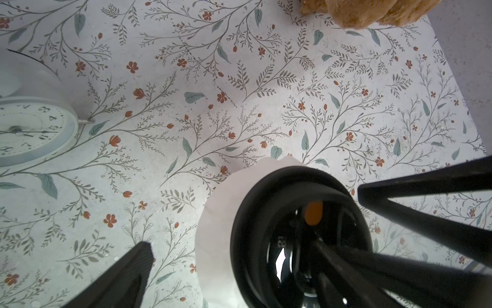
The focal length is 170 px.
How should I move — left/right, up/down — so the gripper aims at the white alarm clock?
Left: 20.9 centimetres and up: 3.7 centimetres.
